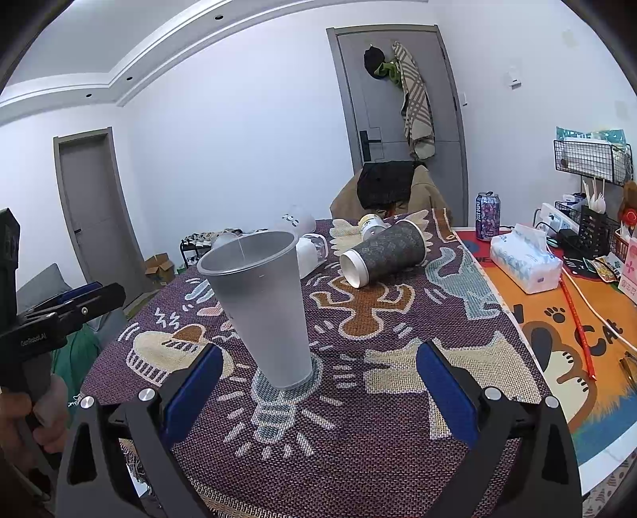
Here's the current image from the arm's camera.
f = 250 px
What's the span of the dark textured cup seen at column 397, row 249 along its longest direction? [inches] Just the number.
Answer: 5.9
How wide does the dark textured cup seen at column 397, row 249 measure? [inches] Just the number.
Answer: 2.6
Report the point-to-point distance between the frosted grey plastic cup seen at column 251, row 272 and the tissue pack seen at column 520, row 252. [inches] Just the number.
Answer: 16.2
